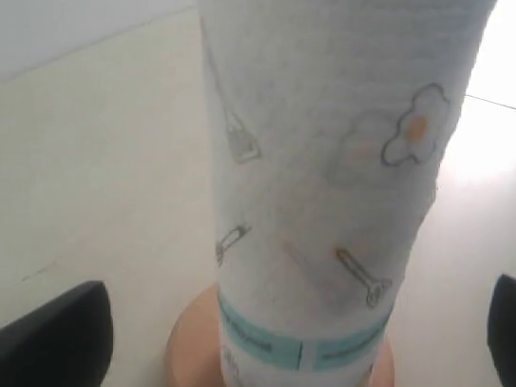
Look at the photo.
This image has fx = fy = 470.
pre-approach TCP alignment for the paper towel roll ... 1 centimeter to the right, 6 centimeters up
